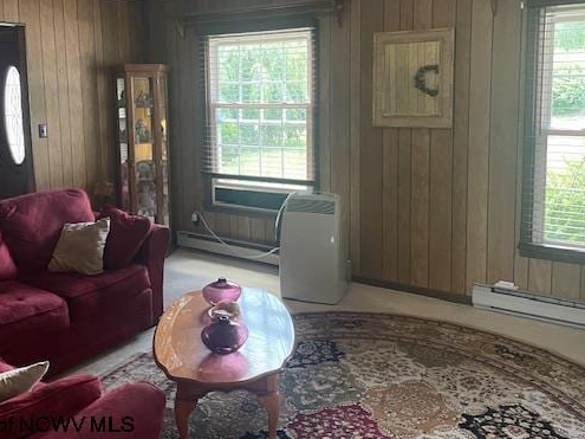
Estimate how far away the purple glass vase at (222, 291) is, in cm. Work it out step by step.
Edges: (201, 291), (242, 291)
Physical size ≈ 20.7 cm
Size in pixels = 242 - 201 = 41 px
Focal length ≈ 560 px
Depth = focal length × physical size / size in pixels = 560 × 20.7 / 41 = 282.7 cm
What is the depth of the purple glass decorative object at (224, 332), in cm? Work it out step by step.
Edges: (200, 334), (248, 334)
Physical size ≈ 19.8 cm
Size in pixels = 248 - 200 = 48 px
Depth = focal length × physical size / size in pixels = 560 × 19.8 / 48 = 231.0 cm
